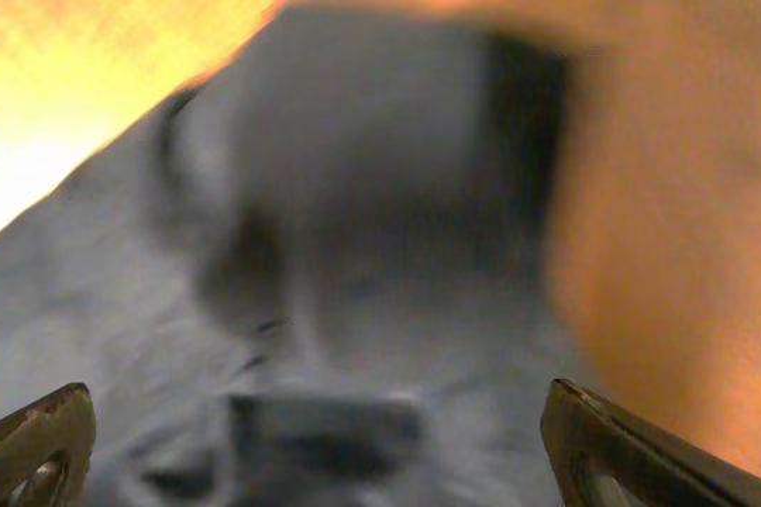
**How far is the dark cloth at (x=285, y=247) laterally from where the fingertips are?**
Left 0.5 inches

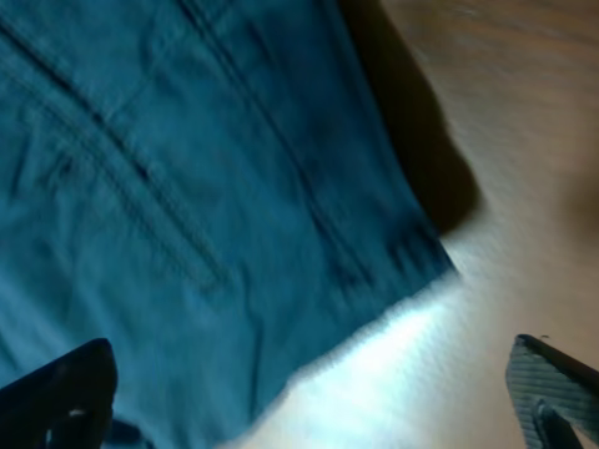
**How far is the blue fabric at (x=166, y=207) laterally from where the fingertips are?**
Left 2.0 inches

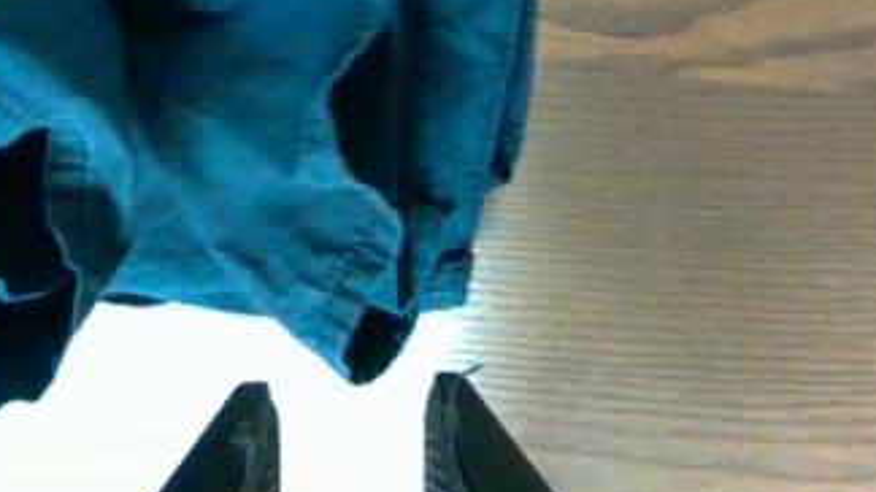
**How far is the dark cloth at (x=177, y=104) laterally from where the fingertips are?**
Left 2.3 inches

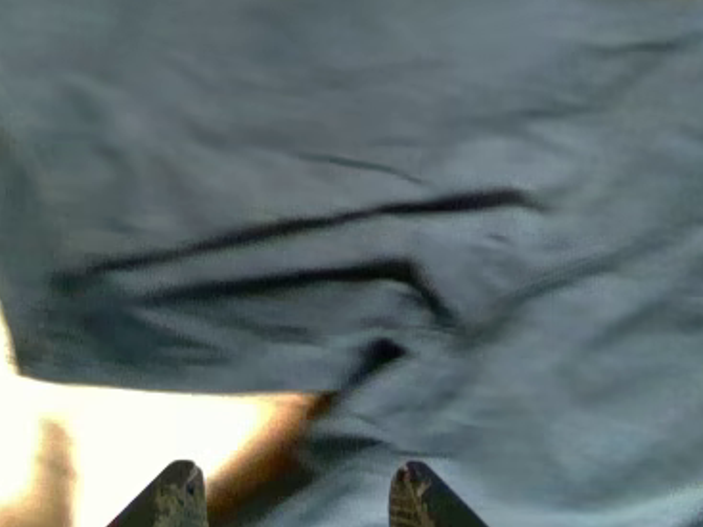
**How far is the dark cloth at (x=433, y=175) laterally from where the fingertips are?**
Right 3.0 inches

